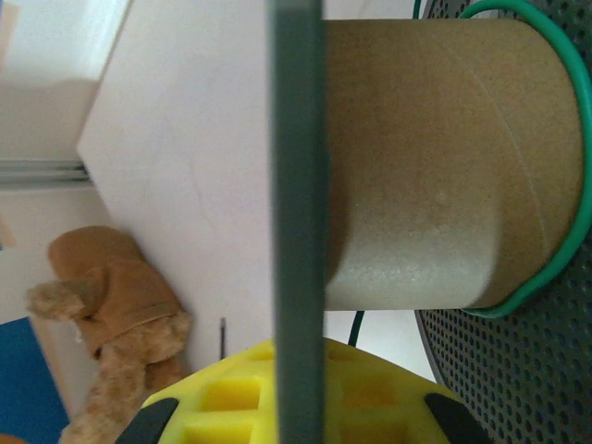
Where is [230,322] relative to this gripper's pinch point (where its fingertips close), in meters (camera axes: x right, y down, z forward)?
(-0.080, 0.085, 0.339)

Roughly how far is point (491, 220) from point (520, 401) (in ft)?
0.207

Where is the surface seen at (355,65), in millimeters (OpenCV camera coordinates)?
(13, -34, 78)

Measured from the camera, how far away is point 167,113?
453 mm

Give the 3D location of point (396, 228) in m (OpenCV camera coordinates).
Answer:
(0.021, 0.001, 0.078)

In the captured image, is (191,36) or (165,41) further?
(165,41)

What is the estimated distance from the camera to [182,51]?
0.423m

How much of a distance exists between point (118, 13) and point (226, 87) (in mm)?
225

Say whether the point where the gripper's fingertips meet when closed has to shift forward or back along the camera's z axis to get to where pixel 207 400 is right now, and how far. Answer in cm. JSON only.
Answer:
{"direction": "back", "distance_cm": 2.8}

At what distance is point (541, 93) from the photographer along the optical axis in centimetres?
8.0

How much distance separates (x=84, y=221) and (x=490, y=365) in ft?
2.136

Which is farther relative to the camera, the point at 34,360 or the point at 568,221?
the point at 34,360

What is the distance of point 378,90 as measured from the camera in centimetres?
7.7

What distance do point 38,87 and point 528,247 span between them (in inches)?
24.15

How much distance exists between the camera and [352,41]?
0.081 m

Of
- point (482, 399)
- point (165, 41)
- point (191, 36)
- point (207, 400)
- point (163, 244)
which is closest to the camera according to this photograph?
point (207, 400)

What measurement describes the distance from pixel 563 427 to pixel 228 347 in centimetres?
39.7

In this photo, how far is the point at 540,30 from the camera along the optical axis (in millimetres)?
85

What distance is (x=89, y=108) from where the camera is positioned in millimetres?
568

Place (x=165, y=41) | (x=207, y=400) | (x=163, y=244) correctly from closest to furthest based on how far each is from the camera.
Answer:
(x=207, y=400) < (x=165, y=41) < (x=163, y=244)

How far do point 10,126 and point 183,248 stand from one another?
1.056 ft

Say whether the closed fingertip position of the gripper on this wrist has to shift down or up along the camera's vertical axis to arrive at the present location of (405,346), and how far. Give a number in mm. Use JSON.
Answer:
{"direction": "down", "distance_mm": 70}

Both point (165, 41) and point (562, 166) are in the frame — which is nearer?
point (562, 166)

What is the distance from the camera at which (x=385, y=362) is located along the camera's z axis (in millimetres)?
76

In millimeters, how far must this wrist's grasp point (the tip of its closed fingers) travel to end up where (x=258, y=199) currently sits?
297

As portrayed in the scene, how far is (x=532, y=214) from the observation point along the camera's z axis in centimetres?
8.0

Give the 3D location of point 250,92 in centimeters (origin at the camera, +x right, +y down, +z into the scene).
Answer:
(-4.7, -13.2, 37.0)
